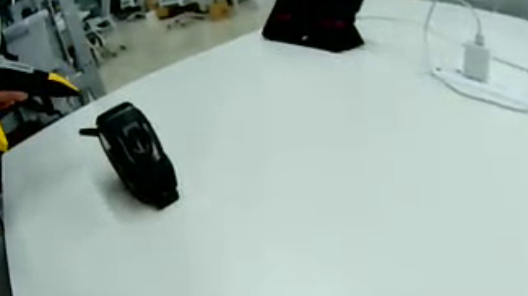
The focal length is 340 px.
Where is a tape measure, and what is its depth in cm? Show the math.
Pixel: (137, 156)
Edges: (102, 112), (176, 201)
Size in pixels = sqrt((176 - 102)**2 + (201 - 112)**2) = 116 px
Physical size ~ 10.8 cm
Distance = focal length * physical size / size in pixels = 340 * 10.8 / 116 = 31.7 cm
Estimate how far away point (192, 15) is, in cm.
426.7
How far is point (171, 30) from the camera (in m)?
3.904
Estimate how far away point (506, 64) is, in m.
0.432
